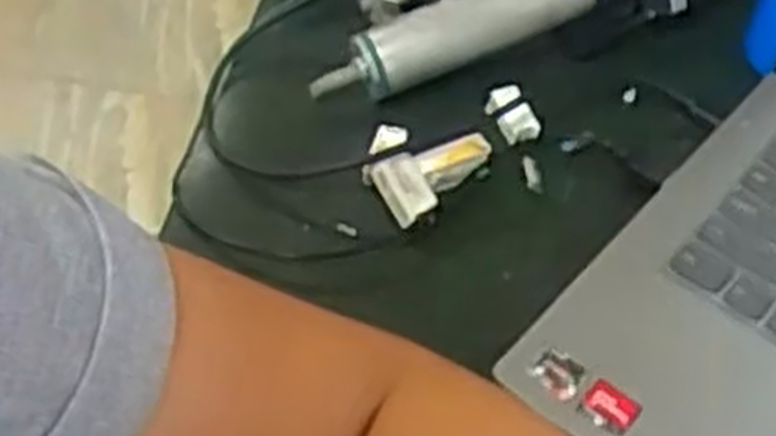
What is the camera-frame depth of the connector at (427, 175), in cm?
50.9
